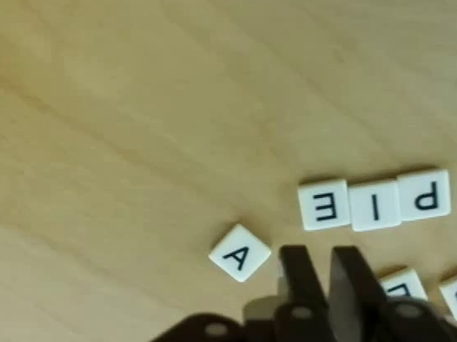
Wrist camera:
the block at pixel column 240, row 252 - width ... 19 mm
the tile at pixel column 421, row 185 depth ... 231 mm
the tile at pixel column 421, row 185 width across ... 19 mm
the block at pixel column 240, row 252 camera range ... 247 mm
